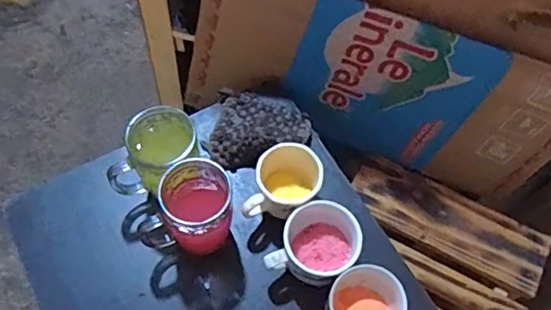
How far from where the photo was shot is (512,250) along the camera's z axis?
0.782 m

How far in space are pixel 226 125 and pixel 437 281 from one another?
371 millimetres

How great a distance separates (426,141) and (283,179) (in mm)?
250

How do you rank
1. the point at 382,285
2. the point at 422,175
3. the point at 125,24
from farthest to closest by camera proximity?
the point at 125,24 > the point at 422,175 > the point at 382,285

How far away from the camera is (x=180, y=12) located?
0.783 metres

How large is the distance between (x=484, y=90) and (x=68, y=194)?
543 millimetres

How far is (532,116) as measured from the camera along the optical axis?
708 millimetres

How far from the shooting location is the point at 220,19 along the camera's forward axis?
0.691 meters

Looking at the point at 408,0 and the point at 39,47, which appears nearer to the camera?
the point at 408,0

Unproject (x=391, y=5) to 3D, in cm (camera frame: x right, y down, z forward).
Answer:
(14.5, -18.6, 67.5)

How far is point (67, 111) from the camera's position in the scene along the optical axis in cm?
145.9

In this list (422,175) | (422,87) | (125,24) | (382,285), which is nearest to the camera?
(382,285)

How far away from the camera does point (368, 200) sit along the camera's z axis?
80.9 centimetres

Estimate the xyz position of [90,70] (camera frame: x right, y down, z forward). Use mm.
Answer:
(-520, -240, 1529)

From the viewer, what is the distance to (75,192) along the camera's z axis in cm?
67.1

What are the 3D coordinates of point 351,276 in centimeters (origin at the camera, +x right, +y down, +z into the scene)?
(8.9, 14.4, 63.7)

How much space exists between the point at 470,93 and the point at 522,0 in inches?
5.24

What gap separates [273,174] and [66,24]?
121.6 cm

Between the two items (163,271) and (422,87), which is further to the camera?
(422,87)

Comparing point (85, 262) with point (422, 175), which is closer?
point (85, 262)

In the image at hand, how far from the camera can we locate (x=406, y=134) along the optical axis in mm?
800

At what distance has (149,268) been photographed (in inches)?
25.20

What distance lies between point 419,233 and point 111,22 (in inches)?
46.19
